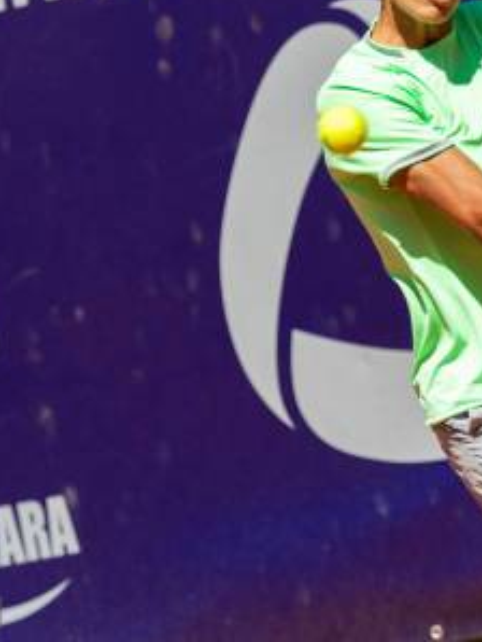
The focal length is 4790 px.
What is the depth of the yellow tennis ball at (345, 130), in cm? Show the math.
Edges: (317, 130), (367, 130)
True size ≈ 8.6 cm
Size in the image = 367 - 317 = 50 px
Depth = focal length × true size / size in the image = 4790 × 8.6 / 50 = 823.9 cm
